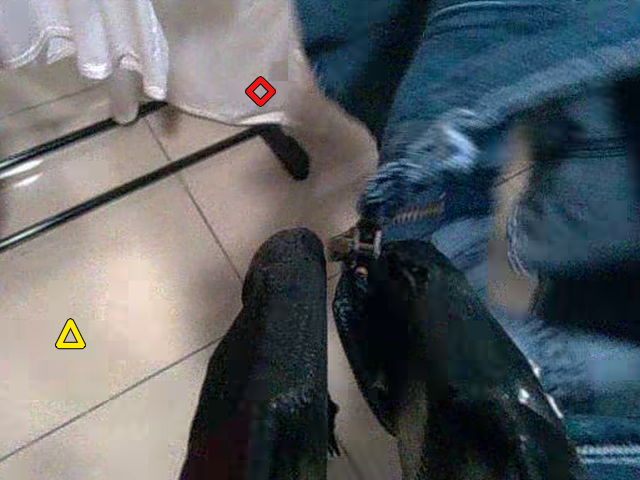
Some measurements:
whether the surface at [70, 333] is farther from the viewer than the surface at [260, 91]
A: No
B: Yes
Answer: A
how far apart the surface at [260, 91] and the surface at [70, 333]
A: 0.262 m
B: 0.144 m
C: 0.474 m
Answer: C
